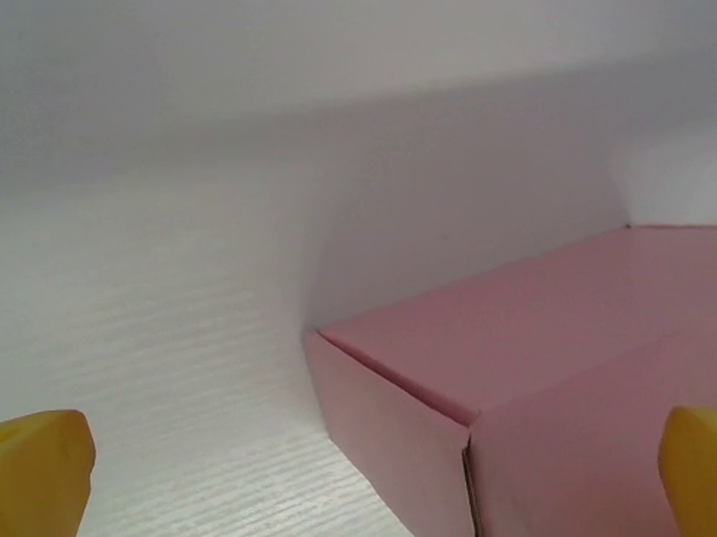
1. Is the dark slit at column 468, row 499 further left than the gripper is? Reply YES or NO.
NO
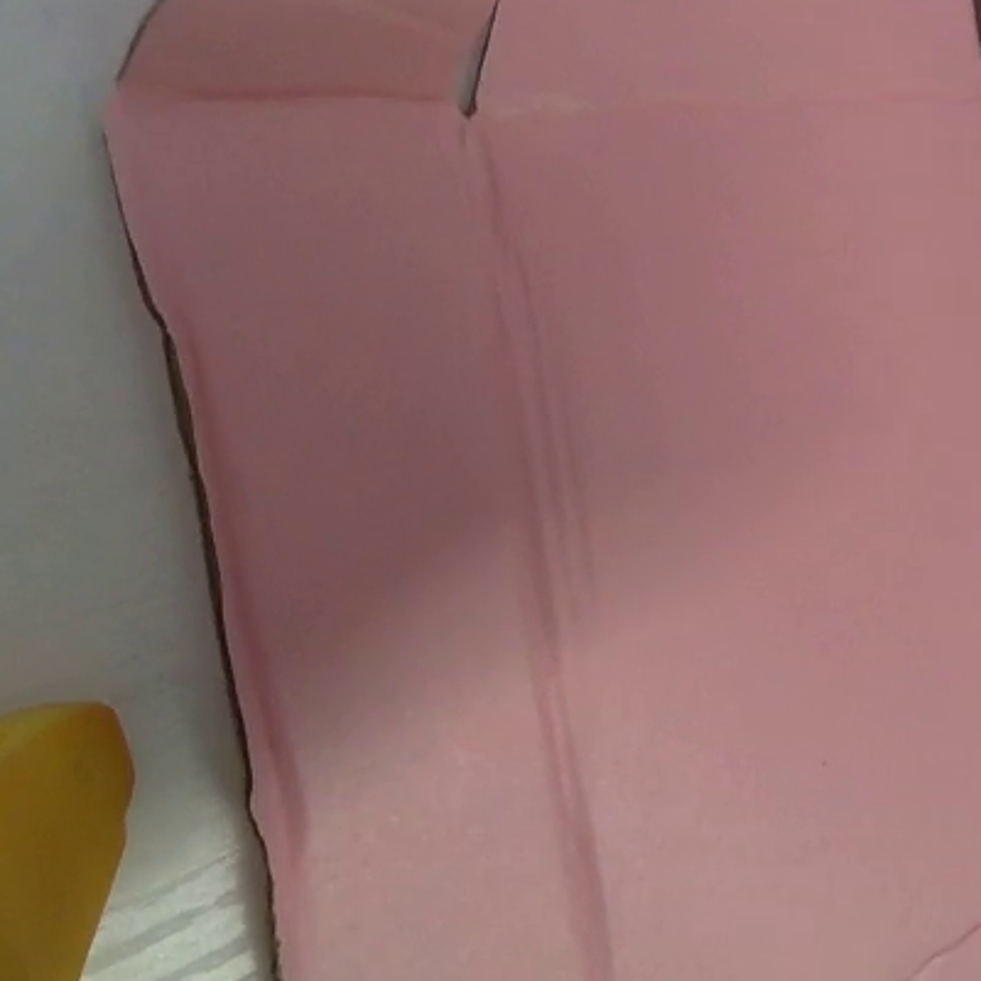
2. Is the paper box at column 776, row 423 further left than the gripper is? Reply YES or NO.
NO
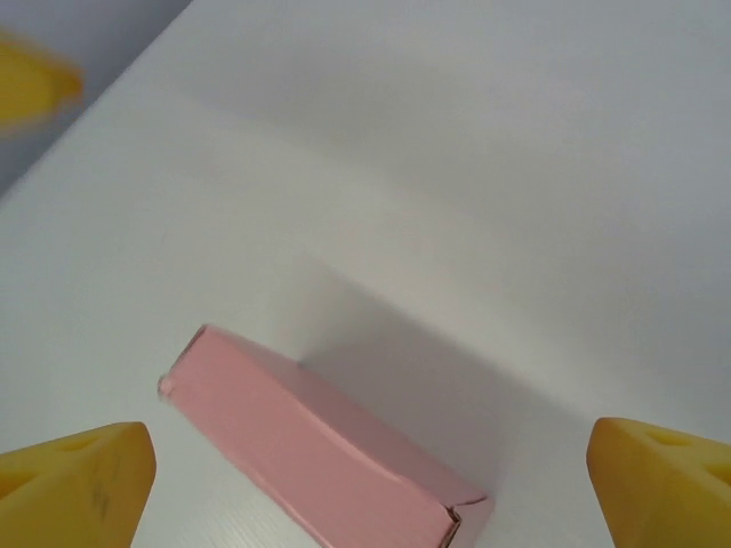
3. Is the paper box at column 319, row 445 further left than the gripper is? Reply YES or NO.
YES
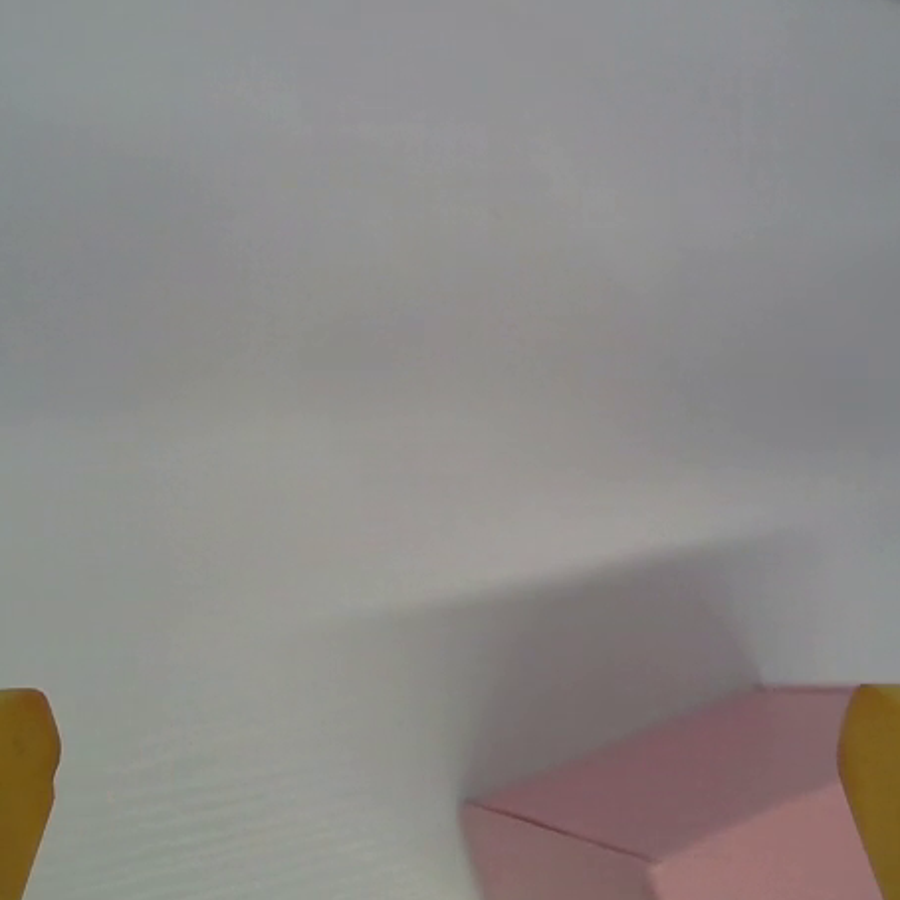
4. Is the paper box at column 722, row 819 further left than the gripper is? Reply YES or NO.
NO
